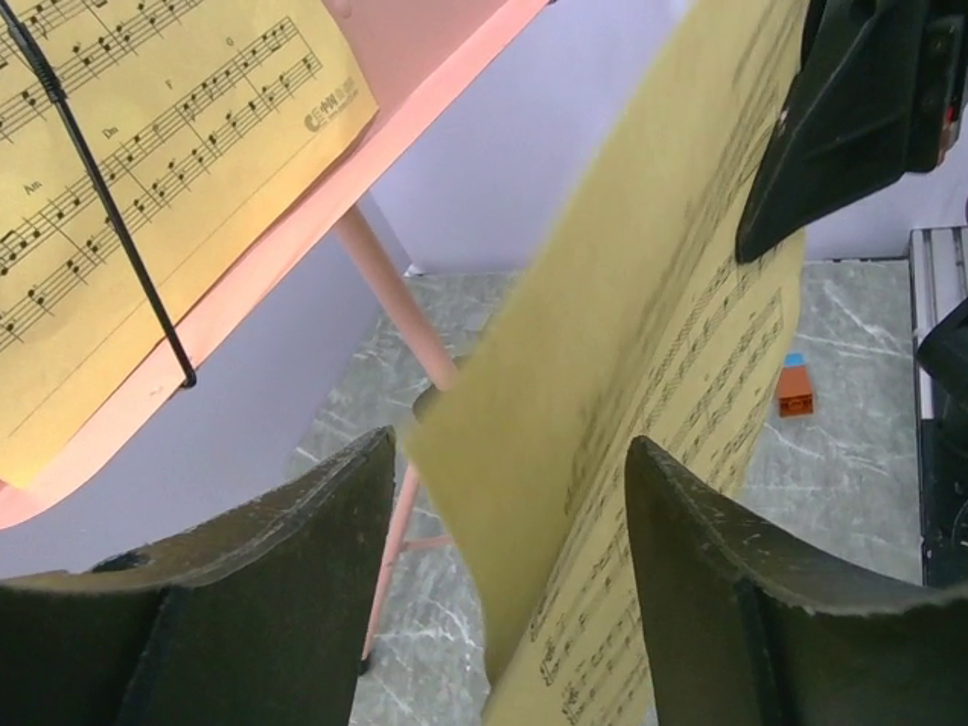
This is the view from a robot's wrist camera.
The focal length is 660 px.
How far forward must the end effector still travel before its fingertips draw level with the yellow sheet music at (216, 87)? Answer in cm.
15.0cm

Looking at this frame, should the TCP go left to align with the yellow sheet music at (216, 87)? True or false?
true

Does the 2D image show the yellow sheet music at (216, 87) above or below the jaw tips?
above

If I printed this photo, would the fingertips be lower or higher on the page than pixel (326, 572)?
higher

